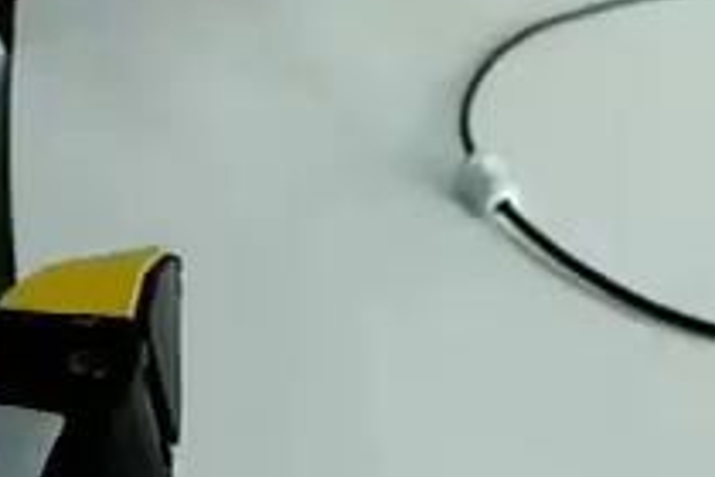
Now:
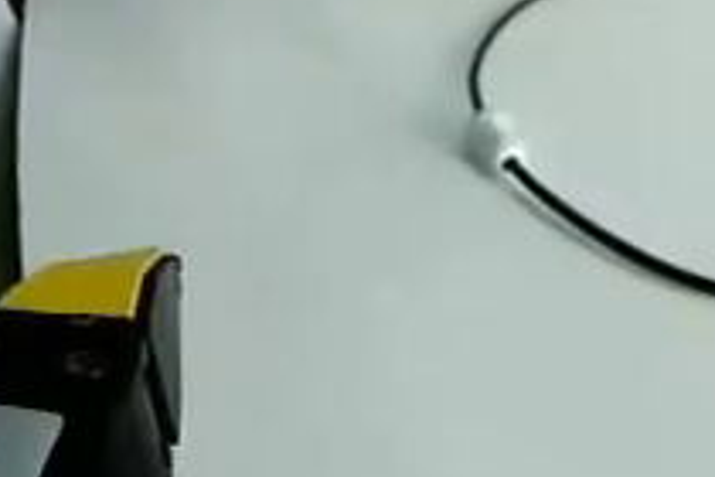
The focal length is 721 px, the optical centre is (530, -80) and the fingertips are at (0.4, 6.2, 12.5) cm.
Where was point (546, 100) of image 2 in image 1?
[534, 140]
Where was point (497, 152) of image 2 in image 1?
[489, 195]
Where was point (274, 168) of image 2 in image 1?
[265, 207]
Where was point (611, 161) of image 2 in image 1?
[599, 200]
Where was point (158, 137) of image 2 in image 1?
[149, 173]
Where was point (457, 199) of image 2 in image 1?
[447, 238]
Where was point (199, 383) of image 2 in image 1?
[197, 391]
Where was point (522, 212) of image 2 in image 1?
[513, 253]
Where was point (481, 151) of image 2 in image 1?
[473, 193]
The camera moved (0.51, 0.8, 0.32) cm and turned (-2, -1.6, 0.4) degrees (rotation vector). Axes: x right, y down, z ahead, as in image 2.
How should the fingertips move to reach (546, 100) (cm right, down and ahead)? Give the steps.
Same point in image 1: (534, 140)
Lens distortion: too large to triangulate
Estimated depth ≈ 37.5 cm
Right of the camera ≈ 0.9 cm
Down from the camera ≈ 9.6 cm
From the fingertips = (right, down, depth) − fingertips = (0.9, 9.6, 37.5) − (0.4, 6.2, 12.5) = (0.5, 3.4, 25.0) cm
Would the fingertips close on that exact spot? no
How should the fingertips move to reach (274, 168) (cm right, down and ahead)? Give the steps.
Same point in image 1: (265, 207)
Lens distortion: too large to triangulate
Estimated depth ≈ 28.7 cm
Right of the camera ≈ -11.2 cm
Down from the camera ≈ 10.8 cm
From the fingertips = (right, down, depth) − fingertips = (-11.2, 10.8, 28.7) − (0.4, 6.2, 12.5) = (-11.6, 4.6, 16.2) cm
Would the fingertips close on that exact spot? no
